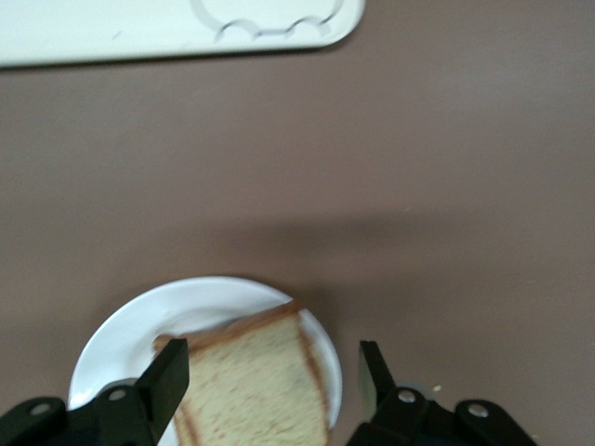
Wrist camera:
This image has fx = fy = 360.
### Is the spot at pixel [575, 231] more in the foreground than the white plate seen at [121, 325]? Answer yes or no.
No.

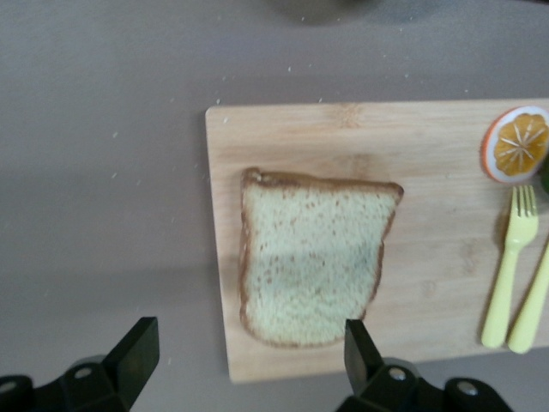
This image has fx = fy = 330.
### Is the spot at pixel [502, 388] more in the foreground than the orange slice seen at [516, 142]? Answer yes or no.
No.

